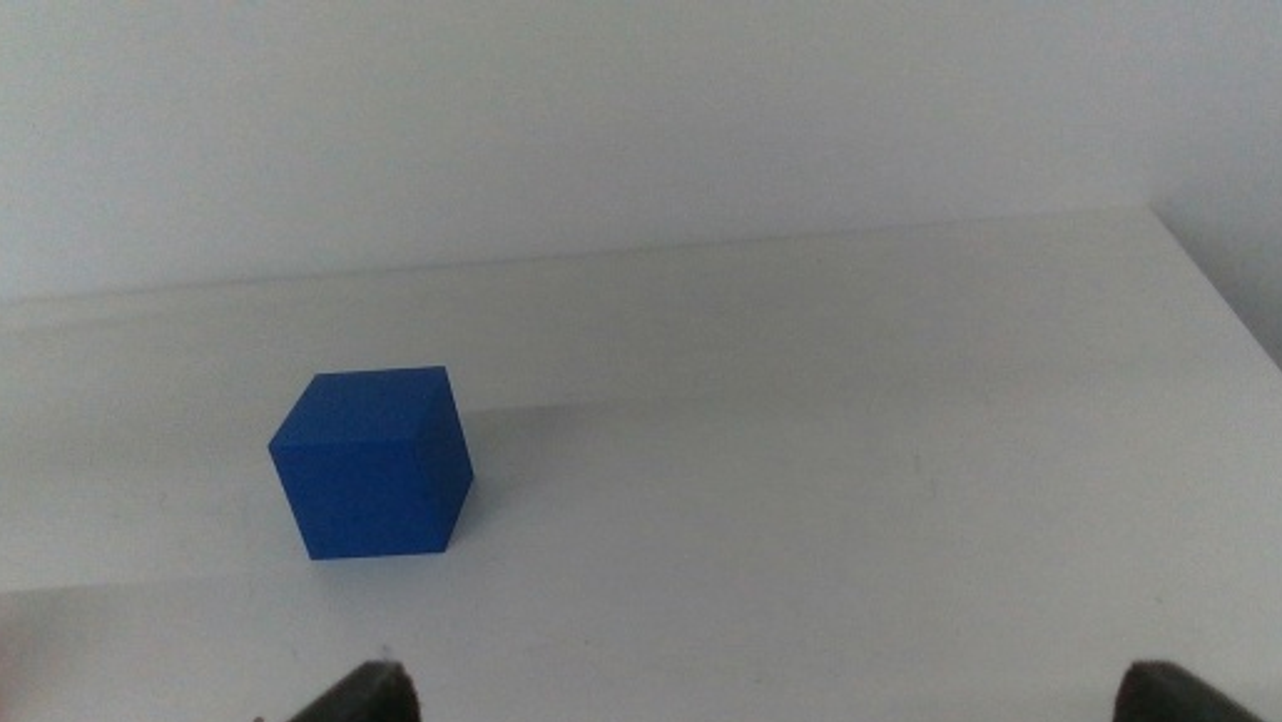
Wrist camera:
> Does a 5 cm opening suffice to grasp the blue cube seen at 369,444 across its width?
No
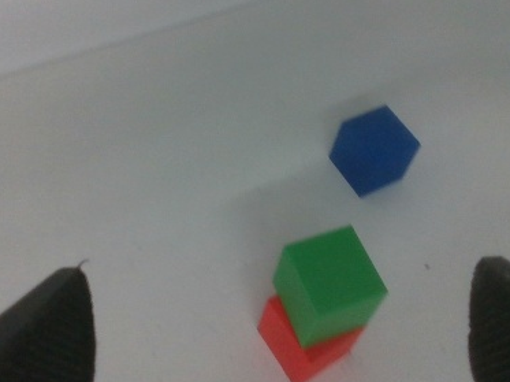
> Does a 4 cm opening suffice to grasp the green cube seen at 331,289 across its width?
No
